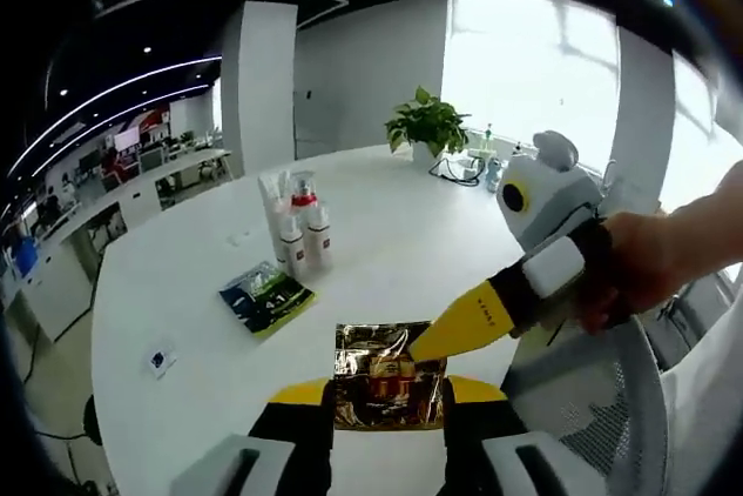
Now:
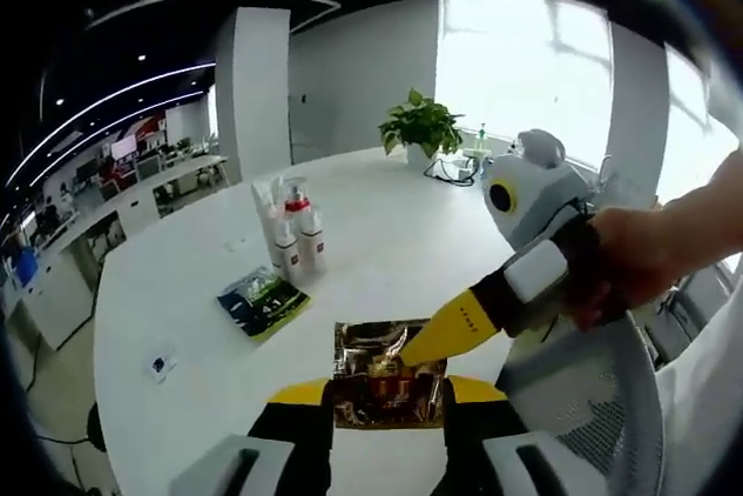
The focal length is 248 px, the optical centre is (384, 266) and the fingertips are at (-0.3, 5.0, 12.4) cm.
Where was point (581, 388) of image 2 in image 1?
[582, 392]
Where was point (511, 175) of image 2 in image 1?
[524, 176]
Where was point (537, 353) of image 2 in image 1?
[543, 356]
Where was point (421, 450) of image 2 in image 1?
[421, 451]
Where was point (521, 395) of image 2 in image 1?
[525, 398]
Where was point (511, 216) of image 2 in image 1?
[523, 217]
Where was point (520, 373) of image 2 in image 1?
[527, 375]
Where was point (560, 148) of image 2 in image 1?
[573, 151]
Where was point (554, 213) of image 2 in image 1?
[567, 215]
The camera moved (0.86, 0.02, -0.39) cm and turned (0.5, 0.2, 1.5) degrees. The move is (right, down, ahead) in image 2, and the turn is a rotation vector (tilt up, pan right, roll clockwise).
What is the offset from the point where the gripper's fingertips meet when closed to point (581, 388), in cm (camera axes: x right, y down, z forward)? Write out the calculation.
Match in image 1: (582, 392)
Lens distortion: too large to triangulate
Depth ≈ 15.3 cm
Right of the camera ≈ 18.2 cm
Down from the camera ≈ 11.2 cm
Offset = (right, down, depth) − fingertips = (18.2, 11.2, 15.3) − (-0.3, 5.0, 12.4) = (18.5, 6.2, 2.9) cm
Between the fingers? no
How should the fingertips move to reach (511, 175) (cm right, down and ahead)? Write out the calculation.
Match in image 1: (524, 176)
Lens distortion: too large to triangulate
Depth ≈ 15.1 cm
Right of the camera ≈ 9.0 cm
Down from the camera ≈ -6.4 cm
Offset = (right, down, depth) − fingertips = (9.0, -6.4, 15.1) − (-0.3, 5.0, 12.4) = (9.3, -11.4, 2.7) cm
Between the fingers? no
